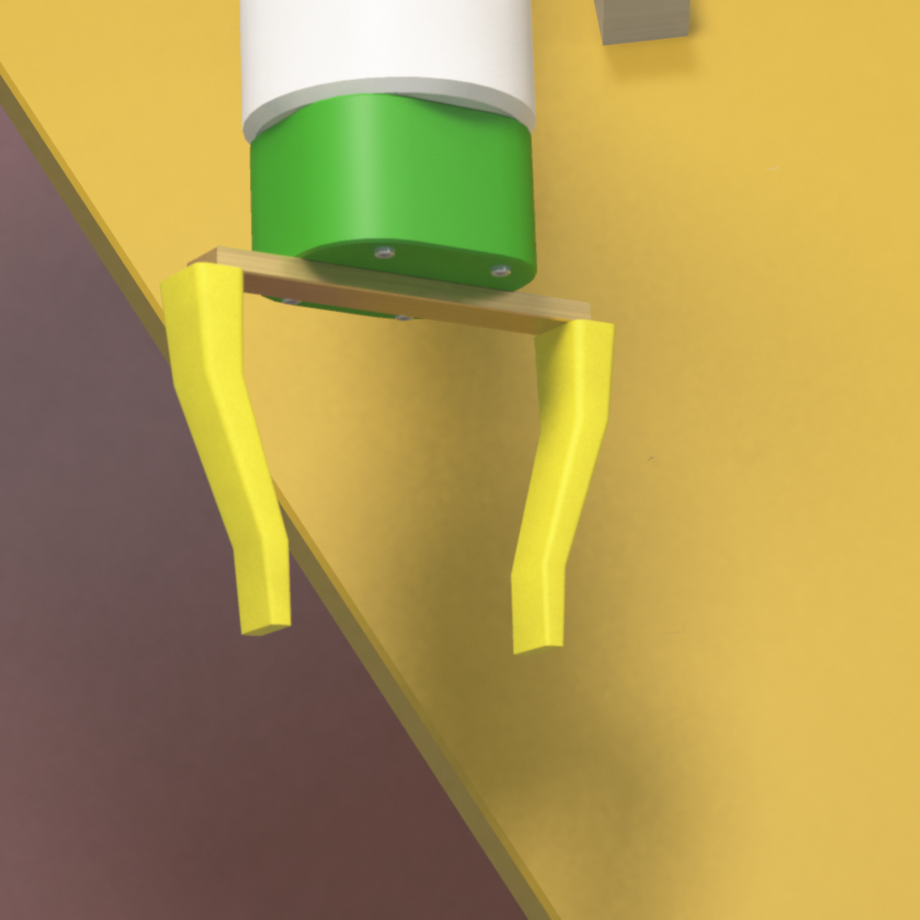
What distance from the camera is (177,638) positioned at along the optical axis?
1875 millimetres

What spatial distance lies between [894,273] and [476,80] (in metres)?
0.286

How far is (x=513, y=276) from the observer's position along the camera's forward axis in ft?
2.465

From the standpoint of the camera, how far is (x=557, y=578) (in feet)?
2.465

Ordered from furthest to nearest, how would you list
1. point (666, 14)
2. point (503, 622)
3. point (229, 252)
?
1. point (666, 14)
2. point (503, 622)
3. point (229, 252)

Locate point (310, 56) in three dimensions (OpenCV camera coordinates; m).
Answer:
(-0.037, -0.099, 0.732)

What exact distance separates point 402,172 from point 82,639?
1.187m

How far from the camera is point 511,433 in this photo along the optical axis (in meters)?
0.950

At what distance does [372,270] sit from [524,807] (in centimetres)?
20.6

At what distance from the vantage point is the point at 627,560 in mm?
923

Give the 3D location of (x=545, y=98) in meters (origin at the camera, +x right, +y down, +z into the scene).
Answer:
(0.029, -0.124, 1.026)

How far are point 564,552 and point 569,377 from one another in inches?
1.85

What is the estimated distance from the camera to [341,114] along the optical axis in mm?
727

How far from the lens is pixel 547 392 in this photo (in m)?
0.777

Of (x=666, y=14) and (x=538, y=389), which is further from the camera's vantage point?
(x=666, y=14)

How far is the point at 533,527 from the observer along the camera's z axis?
2.499ft

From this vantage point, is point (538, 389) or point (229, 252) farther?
point (538, 389)

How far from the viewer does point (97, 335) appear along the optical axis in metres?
2.006

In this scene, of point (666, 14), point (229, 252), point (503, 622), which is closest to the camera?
point (229, 252)

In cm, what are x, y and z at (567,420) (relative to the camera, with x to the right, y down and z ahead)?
(2.8, -1.0, 76.8)

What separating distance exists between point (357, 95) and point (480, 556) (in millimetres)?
233

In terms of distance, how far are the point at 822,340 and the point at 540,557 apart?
0.243 m

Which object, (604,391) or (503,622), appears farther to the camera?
(503,622)
